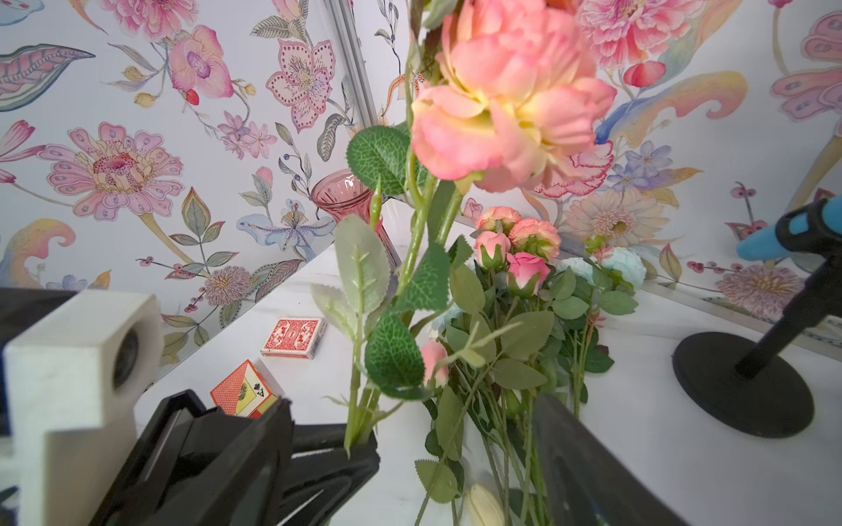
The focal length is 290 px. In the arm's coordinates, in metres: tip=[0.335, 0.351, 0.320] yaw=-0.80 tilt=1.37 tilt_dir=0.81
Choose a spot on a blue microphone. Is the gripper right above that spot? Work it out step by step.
Blue microphone: at (752, 243)
Going straight down, the gripper lands: below the image
Offset right in the image ≈ 0.350 m
Offset up in the image ≈ 0.220 m
Image right, in the arm's axes = (cos(yaw), sin(yaw)) = (cos(-0.80), sin(-0.80)) = (0.697, -0.717)
Image up, in the arm's axes = (-sin(yaw), cos(yaw)) = (0.717, 0.697)
Move = offset right × image right + offset up × image up = 0.350 × (0.697, -0.717) + 0.220 × (0.717, 0.697) = (0.402, -0.098) m
New position = tip + move = (0.335, 0.351) + (0.402, -0.098) = (0.737, 0.253) m
Length of the move = √(0.402² + (-0.098)²) = 0.414 m
Lined up (within 0.02 m)? 0.414 ≥ 0.02, so no
